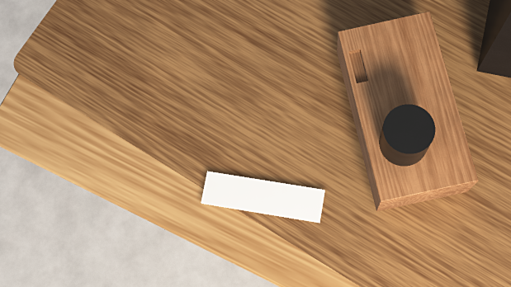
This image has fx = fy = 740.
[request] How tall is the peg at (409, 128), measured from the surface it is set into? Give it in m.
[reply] 0.046
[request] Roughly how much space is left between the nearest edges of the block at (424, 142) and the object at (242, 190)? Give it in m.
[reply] 0.044
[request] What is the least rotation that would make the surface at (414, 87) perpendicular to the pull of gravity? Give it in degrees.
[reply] 0
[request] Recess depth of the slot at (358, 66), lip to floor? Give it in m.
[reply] 0.008
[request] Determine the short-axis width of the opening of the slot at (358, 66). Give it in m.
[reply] 0.011
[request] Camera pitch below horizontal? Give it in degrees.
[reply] 75
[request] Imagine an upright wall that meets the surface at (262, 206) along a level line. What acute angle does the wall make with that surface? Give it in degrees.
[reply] 90
